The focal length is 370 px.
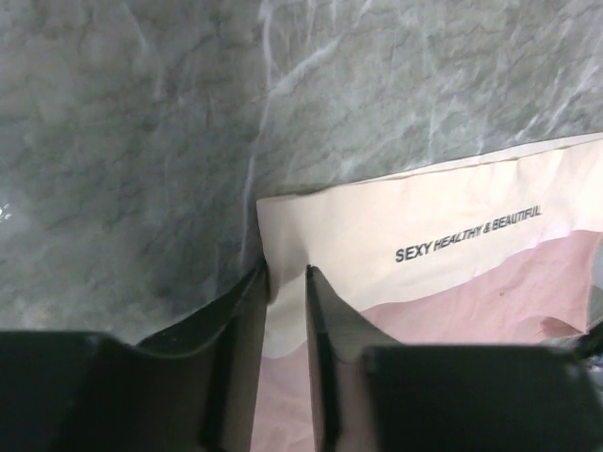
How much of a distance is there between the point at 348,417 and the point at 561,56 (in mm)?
216

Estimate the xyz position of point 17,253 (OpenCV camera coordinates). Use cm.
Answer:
(-8.1, 0.7, 10.5)

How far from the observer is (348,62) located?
0.421 feet

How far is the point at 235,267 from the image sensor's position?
14.6 cm

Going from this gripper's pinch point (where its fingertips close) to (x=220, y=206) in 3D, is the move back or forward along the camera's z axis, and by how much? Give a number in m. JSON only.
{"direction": "back", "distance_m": 0.019}

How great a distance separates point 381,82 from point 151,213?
0.314 feet

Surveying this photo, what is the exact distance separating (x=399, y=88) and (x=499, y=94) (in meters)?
0.07

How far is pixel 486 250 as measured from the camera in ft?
0.75

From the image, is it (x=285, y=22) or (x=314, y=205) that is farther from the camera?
(x=314, y=205)

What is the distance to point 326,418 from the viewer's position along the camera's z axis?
0.199 ft

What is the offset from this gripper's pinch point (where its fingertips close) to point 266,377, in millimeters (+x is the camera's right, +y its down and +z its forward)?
(-11, 58, 37)

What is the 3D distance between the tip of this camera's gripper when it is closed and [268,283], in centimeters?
1.0

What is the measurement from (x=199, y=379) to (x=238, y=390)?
0.04 meters

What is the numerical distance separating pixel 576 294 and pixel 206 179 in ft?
1.24

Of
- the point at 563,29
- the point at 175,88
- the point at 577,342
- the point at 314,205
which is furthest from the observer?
the point at 577,342

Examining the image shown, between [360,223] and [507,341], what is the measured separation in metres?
0.25

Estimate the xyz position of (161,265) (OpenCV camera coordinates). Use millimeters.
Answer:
(-49, 13, 129)

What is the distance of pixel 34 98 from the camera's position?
9.0 centimetres

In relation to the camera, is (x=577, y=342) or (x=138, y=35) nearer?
(x=138, y=35)

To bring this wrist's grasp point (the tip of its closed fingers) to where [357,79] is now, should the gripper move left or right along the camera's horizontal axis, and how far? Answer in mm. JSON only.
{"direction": "right", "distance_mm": 27}

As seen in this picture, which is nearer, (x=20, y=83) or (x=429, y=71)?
(x=20, y=83)

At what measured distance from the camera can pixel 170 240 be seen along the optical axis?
126mm

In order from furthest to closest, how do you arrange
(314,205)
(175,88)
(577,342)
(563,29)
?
1. (577,342)
2. (563,29)
3. (314,205)
4. (175,88)

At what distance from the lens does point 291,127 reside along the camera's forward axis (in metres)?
0.13

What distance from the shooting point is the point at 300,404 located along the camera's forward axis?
211mm

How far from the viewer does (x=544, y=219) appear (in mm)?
256

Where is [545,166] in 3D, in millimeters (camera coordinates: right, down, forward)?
(151, -38, 226)
